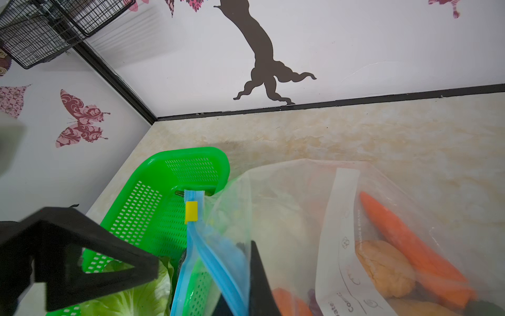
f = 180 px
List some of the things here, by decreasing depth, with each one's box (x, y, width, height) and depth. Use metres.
green plastic basket: [47, 147, 183, 169], 0.424 m
green lettuce: [80, 257, 94, 59], 0.272 m
brown potato: [356, 240, 60, 58], 0.193 m
orange carrot: [360, 192, 115, 117], 0.187 m

